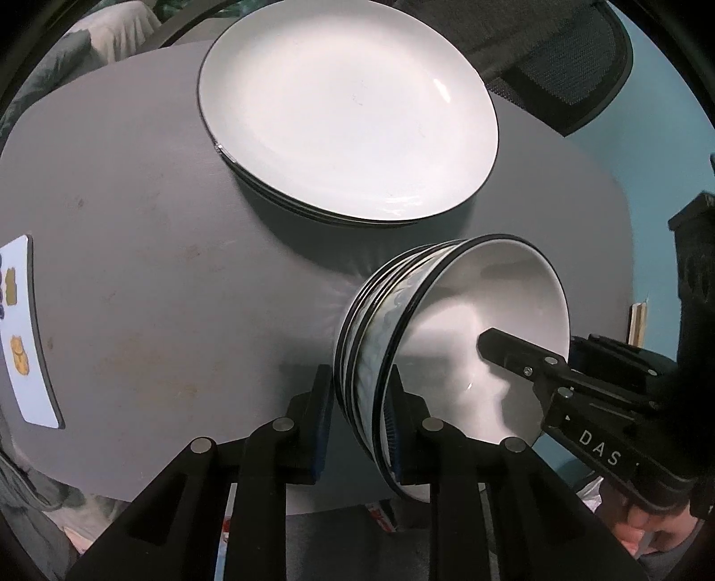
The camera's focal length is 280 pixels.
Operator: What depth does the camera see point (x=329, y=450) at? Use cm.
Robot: It's roughly 16.1 centimeters from the lens.
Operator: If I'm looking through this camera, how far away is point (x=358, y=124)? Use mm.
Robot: Point (x=358, y=124) sits about 137 millimeters away.
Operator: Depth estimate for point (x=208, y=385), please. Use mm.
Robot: Looks like 136 millimeters.
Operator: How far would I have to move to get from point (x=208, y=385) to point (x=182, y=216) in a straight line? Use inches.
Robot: Looks like 3.8 inches.
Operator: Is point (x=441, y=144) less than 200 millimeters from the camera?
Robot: yes
